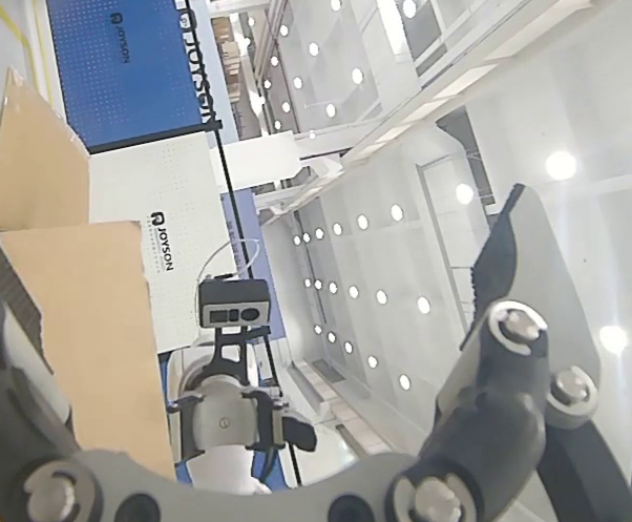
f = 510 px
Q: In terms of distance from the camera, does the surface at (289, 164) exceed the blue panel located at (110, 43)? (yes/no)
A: yes
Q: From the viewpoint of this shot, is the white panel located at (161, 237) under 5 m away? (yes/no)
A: yes
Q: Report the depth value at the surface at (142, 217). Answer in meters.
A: 3.18 m
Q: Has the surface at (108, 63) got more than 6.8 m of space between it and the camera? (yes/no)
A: no
